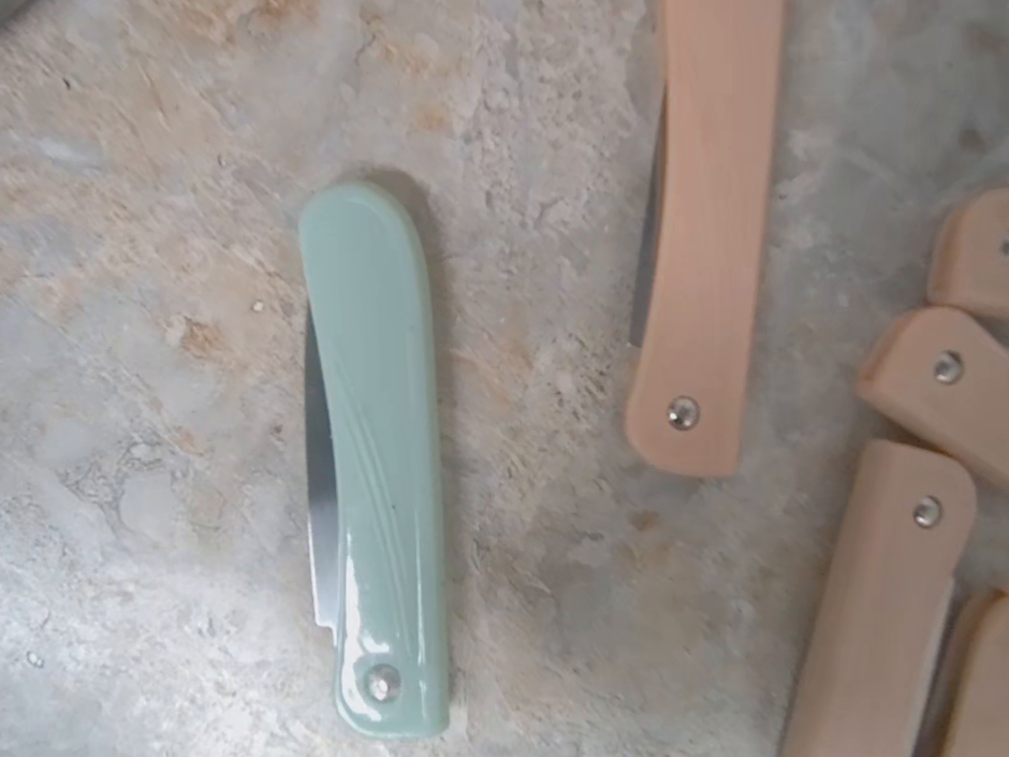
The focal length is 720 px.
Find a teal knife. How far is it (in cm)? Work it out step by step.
Position in the image: (375, 452)
Endpoints: (307, 463), (440, 456)
Apparent span = sqrt((440 - 307)^2 + (463 - 456)^2) = 133 px
True span: about 2.6 cm
Distance from the camera = focal length * true span / apparent span = 720 * 2.6 / 133 = 14.1 cm
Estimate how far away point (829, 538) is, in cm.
14.7
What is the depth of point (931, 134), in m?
0.143
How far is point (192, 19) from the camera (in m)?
0.142
